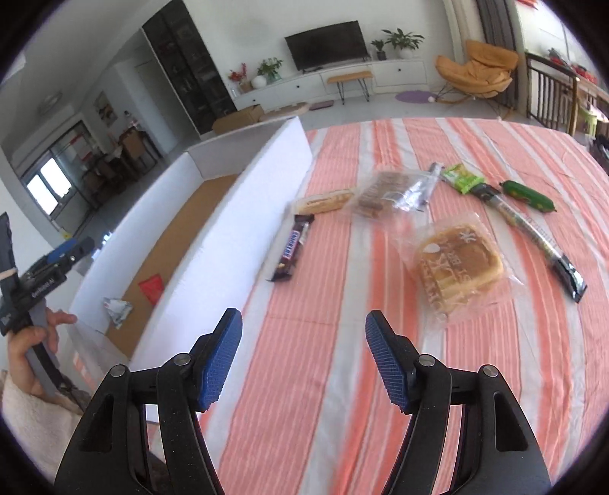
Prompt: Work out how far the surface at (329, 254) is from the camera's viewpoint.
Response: 0.262m

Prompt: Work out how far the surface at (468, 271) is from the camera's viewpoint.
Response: 0.146m

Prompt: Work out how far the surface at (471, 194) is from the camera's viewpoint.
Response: 0.245m

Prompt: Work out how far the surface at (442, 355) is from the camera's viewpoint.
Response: 0.154m

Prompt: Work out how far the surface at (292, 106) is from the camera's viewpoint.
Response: 2.400m

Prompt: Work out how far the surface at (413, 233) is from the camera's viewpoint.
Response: 0.241m

